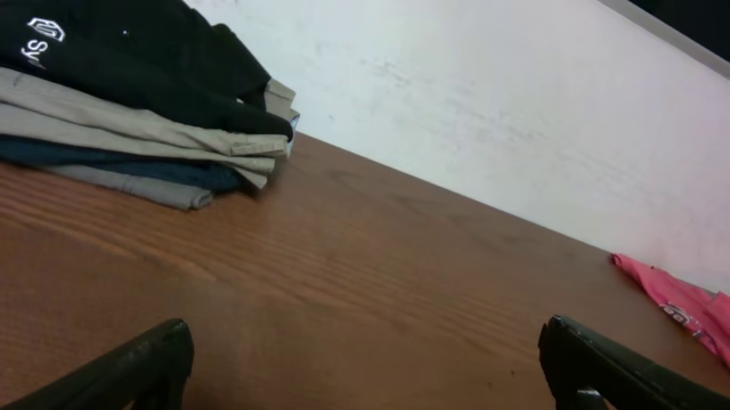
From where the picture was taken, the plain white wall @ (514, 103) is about 594 mm away.
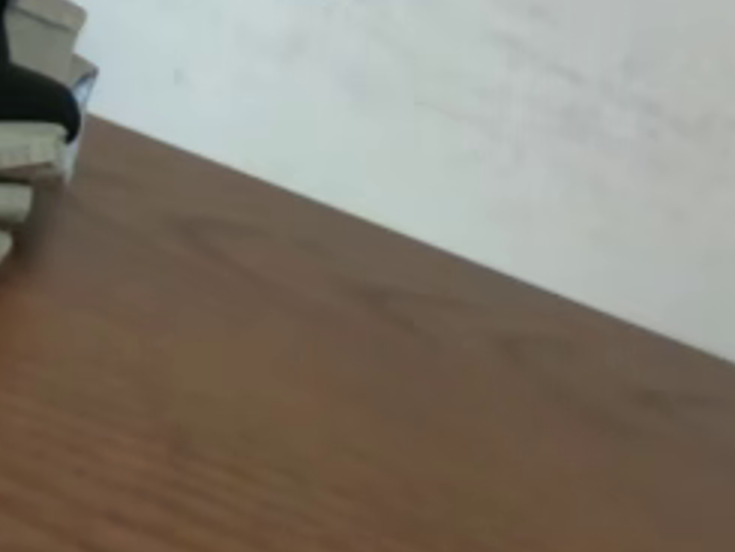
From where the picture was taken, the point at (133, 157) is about 568 mm away.
